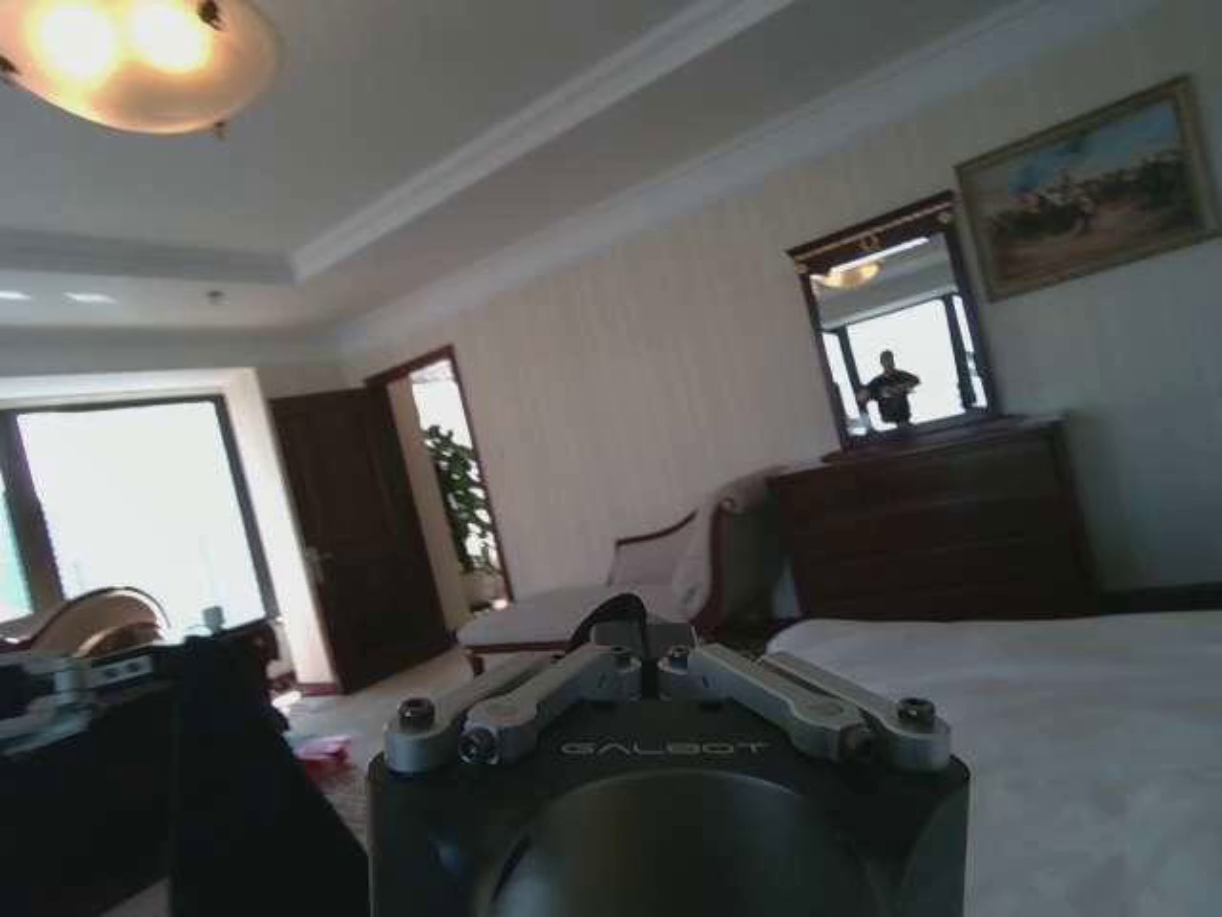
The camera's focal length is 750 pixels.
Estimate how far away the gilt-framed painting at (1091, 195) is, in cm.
297.5
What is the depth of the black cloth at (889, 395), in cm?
348.5
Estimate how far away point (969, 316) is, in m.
3.239
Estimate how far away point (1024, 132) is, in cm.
306.2
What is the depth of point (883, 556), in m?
3.153
